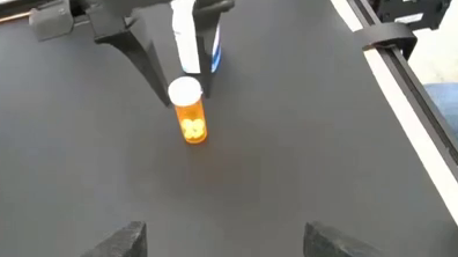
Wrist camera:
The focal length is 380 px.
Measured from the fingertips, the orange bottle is 21.1 cm away.
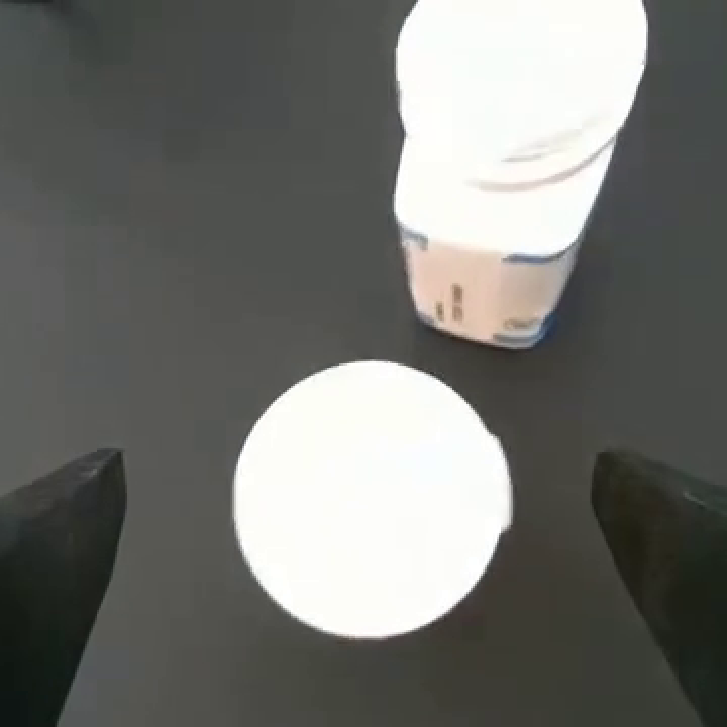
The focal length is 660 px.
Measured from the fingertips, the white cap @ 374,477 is 0.4 cm away.
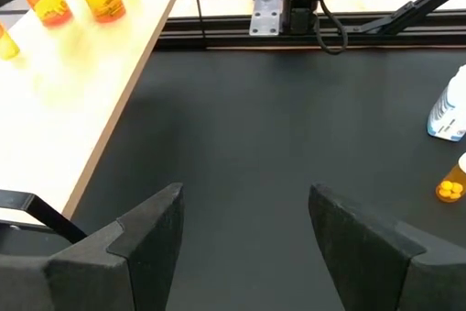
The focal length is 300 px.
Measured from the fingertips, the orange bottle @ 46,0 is 36.3 cm away.
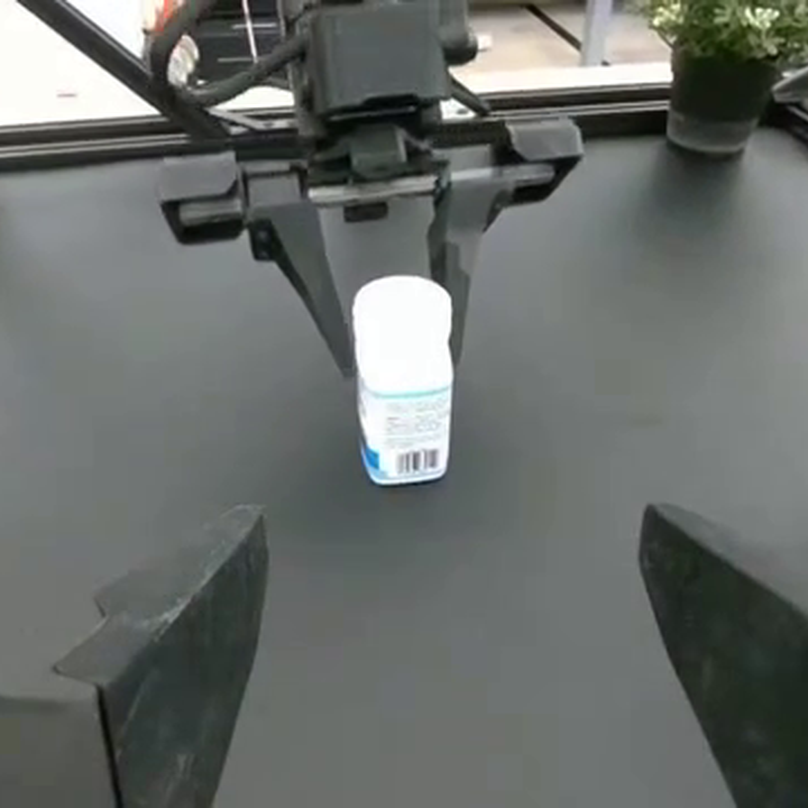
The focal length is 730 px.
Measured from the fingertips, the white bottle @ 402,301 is 19.1 cm away.
